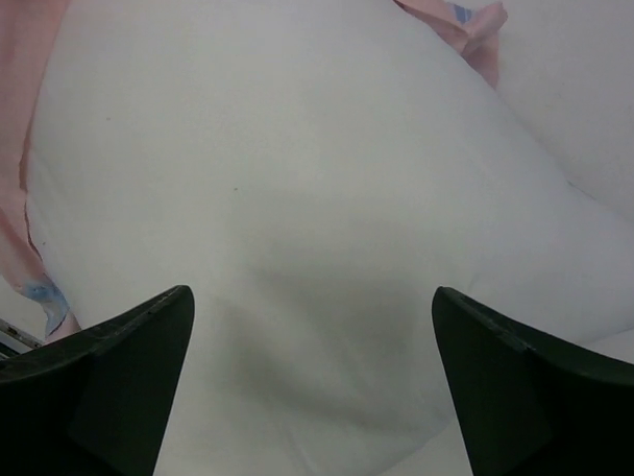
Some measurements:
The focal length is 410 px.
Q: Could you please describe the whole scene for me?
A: A large, pale, soft-looking item that resembles a pillow fills most of the view, with pink fabric showing at the left and near the top. Two dark gripper fingers reach in from the lower left and lower right corners. The picture is rather dim, and more whitish fabric or surface is visible on the right.
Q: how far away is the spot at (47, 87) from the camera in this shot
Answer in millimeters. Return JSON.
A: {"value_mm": 203}
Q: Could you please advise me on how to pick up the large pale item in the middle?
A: Please grasp it gently by an edge or a raised fold, as it looks soft and could slip or deform.
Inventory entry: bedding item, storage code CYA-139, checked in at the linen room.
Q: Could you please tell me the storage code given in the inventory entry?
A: The storage code in the entry is CYA-139.
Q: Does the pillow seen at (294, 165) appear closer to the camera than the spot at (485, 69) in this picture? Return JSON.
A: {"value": true}
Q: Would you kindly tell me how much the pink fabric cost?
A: Sorry, the photo can't show that.
